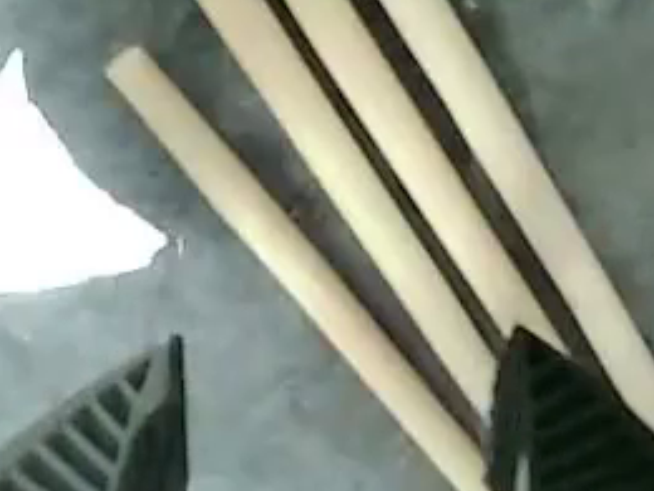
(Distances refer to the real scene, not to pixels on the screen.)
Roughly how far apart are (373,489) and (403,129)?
0.057m

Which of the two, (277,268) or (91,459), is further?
(277,268)

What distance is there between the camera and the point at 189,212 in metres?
0.132

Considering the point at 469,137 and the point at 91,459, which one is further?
the point at 469,137

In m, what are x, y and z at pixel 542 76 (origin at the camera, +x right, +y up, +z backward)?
(0.024, 0.019, -0.126)

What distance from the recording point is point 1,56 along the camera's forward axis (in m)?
0.119

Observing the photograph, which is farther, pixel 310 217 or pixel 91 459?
pixel 310 217

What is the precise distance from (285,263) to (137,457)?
0.035 metres

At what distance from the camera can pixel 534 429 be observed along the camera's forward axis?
0.111 m

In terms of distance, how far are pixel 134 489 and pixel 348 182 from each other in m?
0.044

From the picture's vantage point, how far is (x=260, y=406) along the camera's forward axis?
0.489 ft

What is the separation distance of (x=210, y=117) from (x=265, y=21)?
0.013 meters

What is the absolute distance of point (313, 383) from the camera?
0.485ft

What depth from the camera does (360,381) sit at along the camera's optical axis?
148 millimetres

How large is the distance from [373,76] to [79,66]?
0.032 meters

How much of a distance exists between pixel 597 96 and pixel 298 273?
0.040m

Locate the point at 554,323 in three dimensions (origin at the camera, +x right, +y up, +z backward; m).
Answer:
(0.029, -0.010, -0.146)

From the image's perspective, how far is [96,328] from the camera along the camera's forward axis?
140 millimetres

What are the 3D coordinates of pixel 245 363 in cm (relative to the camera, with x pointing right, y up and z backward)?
(-1.0, -1.5, -14.5)

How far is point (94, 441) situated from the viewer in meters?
0.109

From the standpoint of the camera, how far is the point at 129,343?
14.2 centimetres
